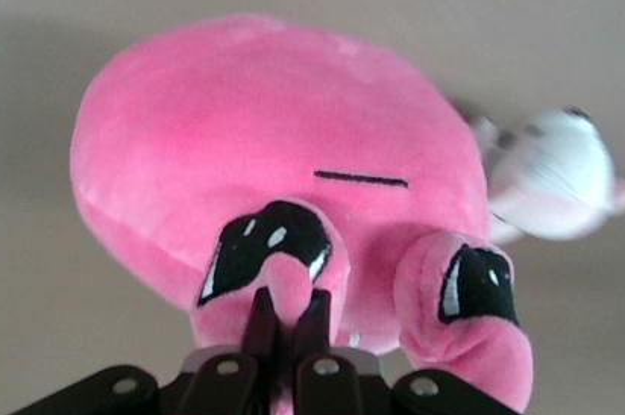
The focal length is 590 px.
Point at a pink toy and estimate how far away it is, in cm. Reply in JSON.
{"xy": [251, 150], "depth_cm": 19.5}
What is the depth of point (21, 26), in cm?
49.8
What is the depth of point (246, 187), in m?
0.191
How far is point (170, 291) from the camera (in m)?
0.194
